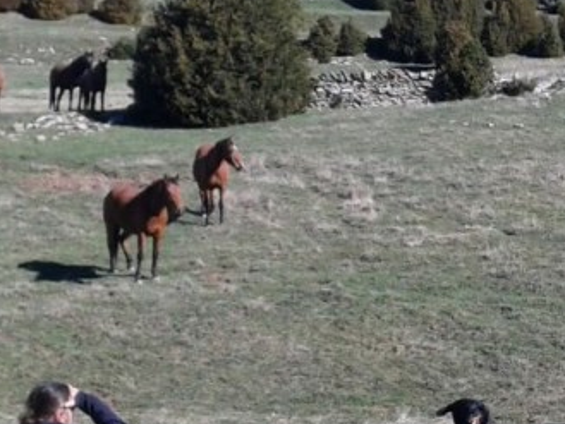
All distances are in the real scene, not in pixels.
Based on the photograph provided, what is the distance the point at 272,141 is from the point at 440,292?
13.0 m

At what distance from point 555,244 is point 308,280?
15.1ft

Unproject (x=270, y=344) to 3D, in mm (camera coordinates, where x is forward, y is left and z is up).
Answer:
(17726, 167, -1919)

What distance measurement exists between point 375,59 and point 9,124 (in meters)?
24.2

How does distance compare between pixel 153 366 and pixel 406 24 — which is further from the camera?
pixel 406 24

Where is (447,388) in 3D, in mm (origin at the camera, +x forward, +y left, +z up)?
(15968, -2181, -2336)

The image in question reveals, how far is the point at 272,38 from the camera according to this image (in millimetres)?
37117

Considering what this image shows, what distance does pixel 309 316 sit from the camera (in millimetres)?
18599

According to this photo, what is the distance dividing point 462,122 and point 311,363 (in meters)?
16.8

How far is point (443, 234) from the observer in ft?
74.0

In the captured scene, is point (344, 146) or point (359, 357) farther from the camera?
point (344, 146)

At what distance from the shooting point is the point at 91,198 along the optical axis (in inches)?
1009

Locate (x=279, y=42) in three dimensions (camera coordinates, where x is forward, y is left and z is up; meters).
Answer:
(37.47, 0.06, 5.09)

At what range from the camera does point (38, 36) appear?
57479 millimetres

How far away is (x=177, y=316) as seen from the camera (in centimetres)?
1871

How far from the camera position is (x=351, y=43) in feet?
178

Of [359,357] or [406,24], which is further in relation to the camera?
[406,24]

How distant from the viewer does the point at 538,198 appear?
2435 centimetres

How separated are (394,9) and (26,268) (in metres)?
38.2

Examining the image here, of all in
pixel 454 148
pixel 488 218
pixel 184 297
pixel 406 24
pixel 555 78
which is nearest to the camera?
pixel 184 297

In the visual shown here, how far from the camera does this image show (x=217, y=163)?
2335 cm

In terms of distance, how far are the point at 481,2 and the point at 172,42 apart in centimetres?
2712

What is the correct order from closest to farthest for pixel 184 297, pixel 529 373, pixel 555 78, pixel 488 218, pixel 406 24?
pixel 529 373 < pixel 184 297 < pixel 488 218 < pixel 555 78 < pixel 406 24
